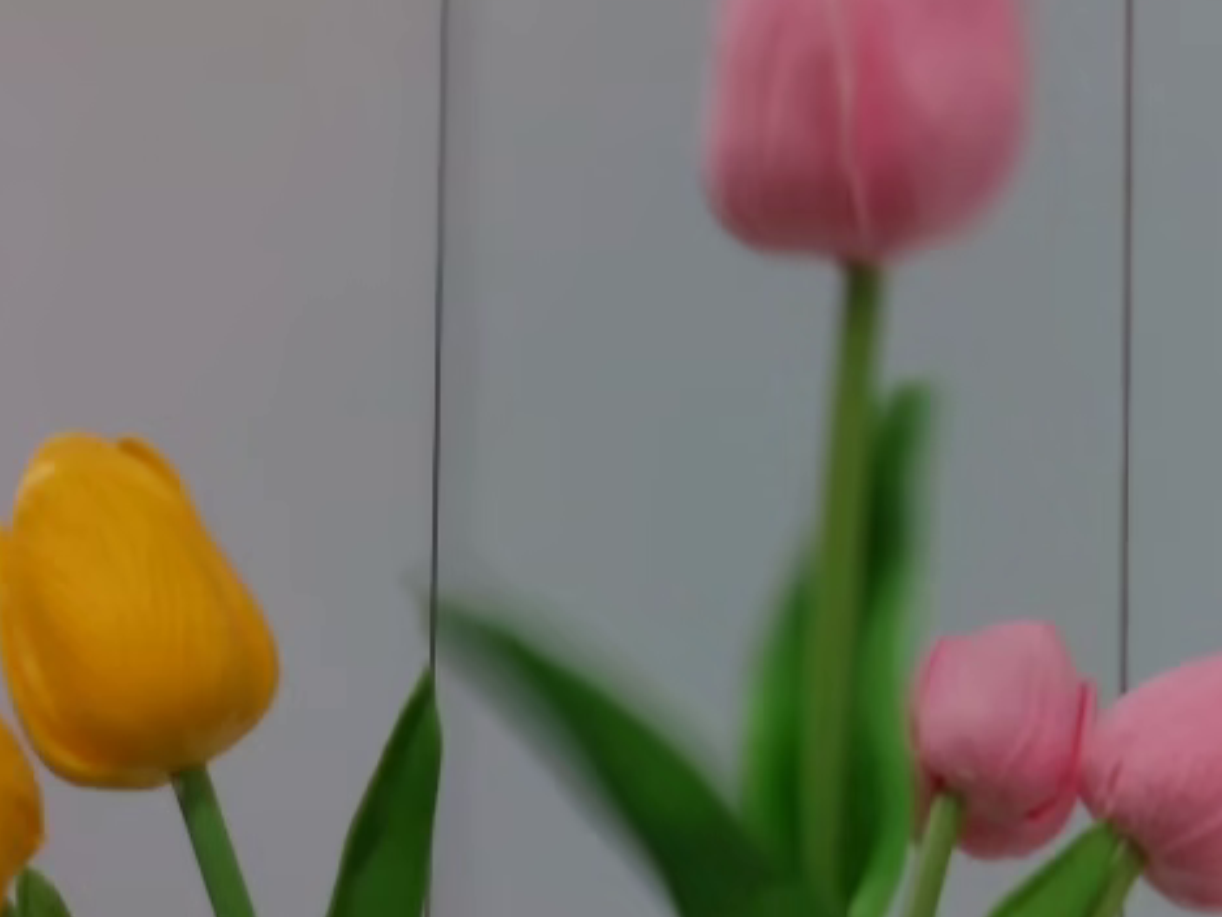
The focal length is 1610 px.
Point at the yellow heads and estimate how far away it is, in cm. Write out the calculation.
Location: (131, 605)
Endpoints: (35, 453), (190, 763)
Span in the image = √((190 - 35)² + (763 - 453)²) = 347 px
Physical span ≈ 4.5 cm
Distance from the camera = focal length × physical span / span in the image = 1610 × 4.5 / 347 = 20.9 cm
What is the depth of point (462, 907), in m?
0.755
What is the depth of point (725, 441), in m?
0.663
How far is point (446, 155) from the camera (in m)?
0.784
